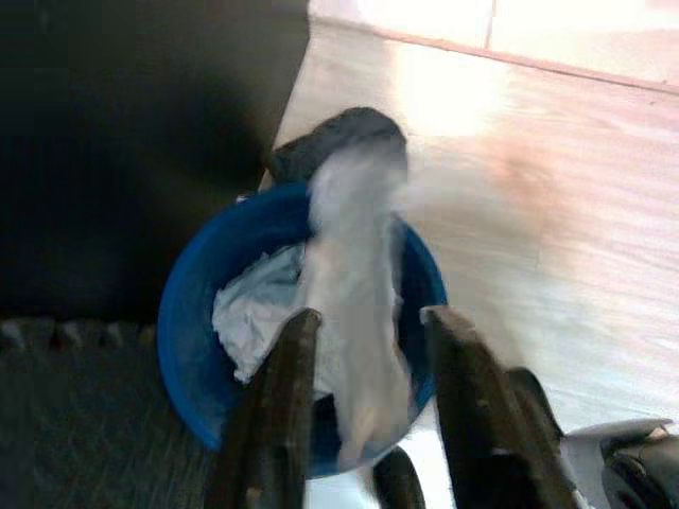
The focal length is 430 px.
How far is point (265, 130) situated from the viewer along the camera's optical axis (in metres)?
0.68

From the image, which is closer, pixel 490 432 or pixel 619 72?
pixel 490 432

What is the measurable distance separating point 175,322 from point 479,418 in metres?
0.40

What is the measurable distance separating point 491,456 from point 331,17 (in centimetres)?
82.2

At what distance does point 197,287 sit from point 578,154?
62.3 cm

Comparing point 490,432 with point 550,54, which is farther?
point 550,54

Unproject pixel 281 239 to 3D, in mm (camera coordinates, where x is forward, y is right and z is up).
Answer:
(596, -84, 20)

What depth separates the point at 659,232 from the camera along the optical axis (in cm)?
71.4

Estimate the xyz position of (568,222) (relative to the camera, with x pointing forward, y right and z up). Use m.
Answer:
(0.744, 0.389, 0.054)

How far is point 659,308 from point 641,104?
35.8cm

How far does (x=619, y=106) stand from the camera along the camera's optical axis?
0.76 m

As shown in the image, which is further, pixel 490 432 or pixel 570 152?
pixel 570 152

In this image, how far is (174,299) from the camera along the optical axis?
1.402 feet

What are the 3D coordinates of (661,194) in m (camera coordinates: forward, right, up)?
(0.738, 0.547, 0.101)

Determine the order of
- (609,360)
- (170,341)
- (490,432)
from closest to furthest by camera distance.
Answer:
(490,432) < (170,341) < (609,360)

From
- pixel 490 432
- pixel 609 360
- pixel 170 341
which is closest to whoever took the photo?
pixel 490 432

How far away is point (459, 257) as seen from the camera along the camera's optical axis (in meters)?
0.74

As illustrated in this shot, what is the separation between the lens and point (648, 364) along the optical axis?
660 mm

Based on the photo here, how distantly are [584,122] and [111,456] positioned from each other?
2.630 feet

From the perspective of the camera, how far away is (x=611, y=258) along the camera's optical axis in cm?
71.7

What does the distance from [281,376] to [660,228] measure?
842 millimetres

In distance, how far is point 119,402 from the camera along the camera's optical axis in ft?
1.06

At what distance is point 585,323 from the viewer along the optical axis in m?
0.69
